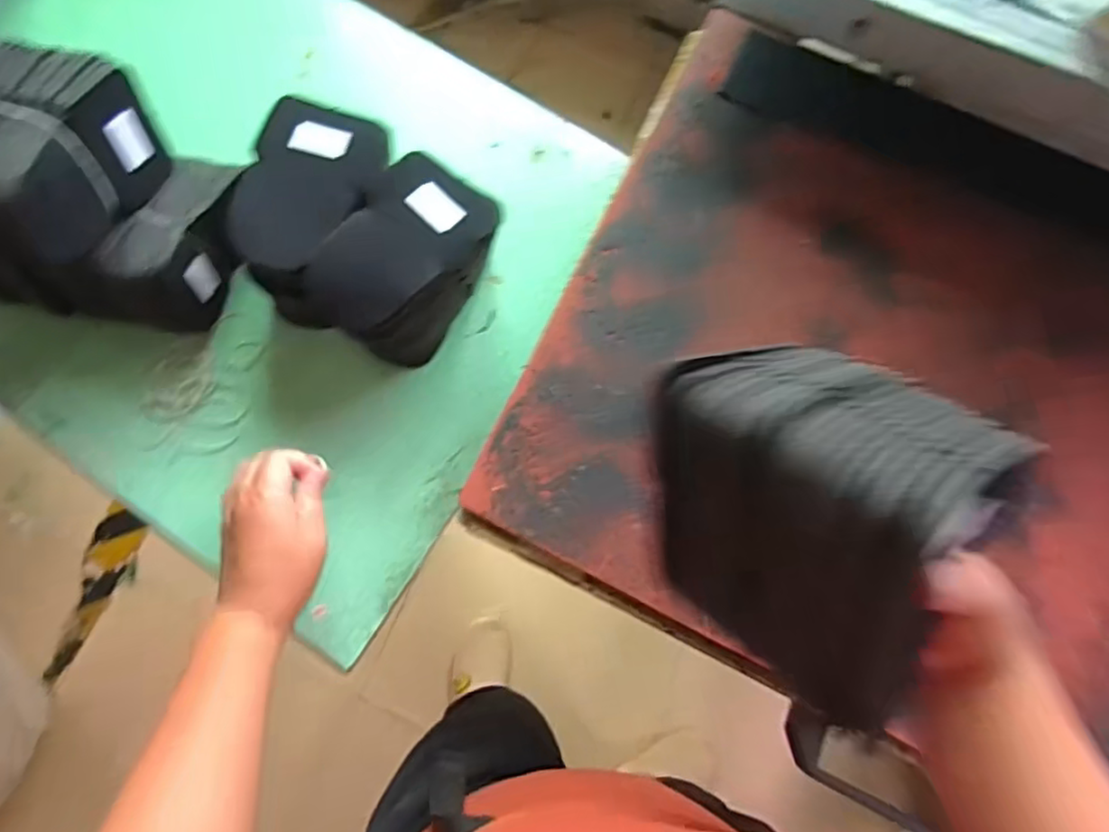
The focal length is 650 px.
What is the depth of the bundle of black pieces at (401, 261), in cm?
54.5
